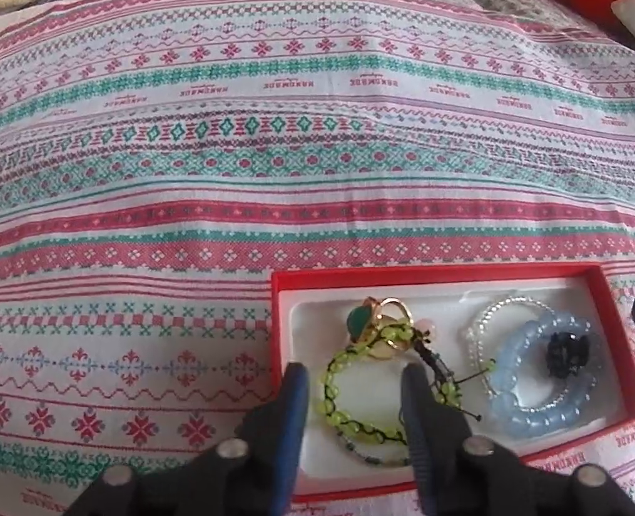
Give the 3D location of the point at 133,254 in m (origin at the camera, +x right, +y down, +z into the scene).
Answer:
(-0.107, -0.003, 0.207)

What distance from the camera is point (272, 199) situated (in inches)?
9.28

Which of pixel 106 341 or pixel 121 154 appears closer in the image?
pixel 106 341

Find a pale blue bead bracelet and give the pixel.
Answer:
(532, 419)

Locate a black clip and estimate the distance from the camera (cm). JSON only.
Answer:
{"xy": [566, 353], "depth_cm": 15.6}

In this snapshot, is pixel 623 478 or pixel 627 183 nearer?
pixel 623 478

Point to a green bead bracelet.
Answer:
(335,419)

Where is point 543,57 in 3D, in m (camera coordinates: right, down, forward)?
(0.254, -0.240, 0.347)

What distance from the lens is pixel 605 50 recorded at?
0.33 m

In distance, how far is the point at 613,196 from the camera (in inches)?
10.56

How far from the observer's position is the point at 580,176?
278 millimetres

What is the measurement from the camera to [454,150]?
262 millimetres

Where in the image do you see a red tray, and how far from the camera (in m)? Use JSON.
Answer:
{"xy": [431, 276], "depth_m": 0.172}

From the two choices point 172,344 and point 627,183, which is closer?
point 172,344

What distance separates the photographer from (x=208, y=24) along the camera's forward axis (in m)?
0.31

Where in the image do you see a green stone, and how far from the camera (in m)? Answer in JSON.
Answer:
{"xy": [356, 321], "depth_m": 0.156}

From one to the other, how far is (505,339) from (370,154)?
0.14 m

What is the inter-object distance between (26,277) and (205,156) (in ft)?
0.46

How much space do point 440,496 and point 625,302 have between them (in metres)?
0.26

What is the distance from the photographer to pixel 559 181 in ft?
0.90

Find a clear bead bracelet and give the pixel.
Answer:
(485, 319)

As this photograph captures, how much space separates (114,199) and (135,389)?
0.400 feet

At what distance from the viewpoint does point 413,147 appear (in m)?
0.25
